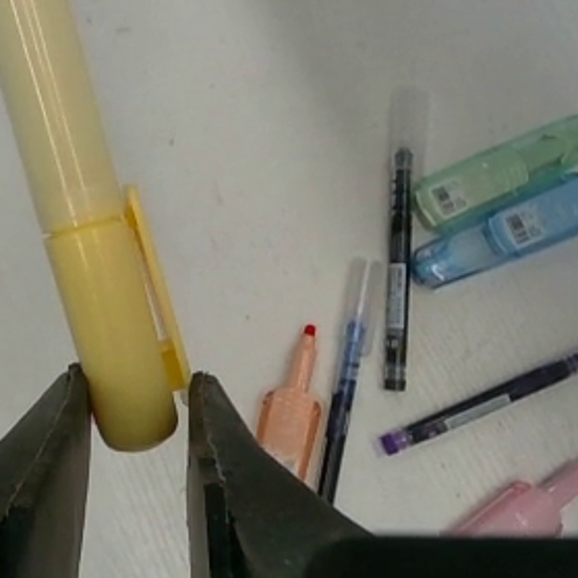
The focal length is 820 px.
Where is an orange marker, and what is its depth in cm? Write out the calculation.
Position in the image: (291, 411)
Edge pixels: (263, 401), (319, 405)
Apparent size = sqrt((319 - 263)^2 + (405 - 401)^2) = 56 px
Physical size: about 2.5 cm
Depth = focal length * physical size / apparent size = 820 * 2.5 / 56 = 36.6 cm
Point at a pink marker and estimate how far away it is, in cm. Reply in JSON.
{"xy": [521, 510], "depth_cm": 34.3}
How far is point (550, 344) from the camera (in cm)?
36.1
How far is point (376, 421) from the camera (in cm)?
37.2
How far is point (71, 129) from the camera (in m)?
0.131
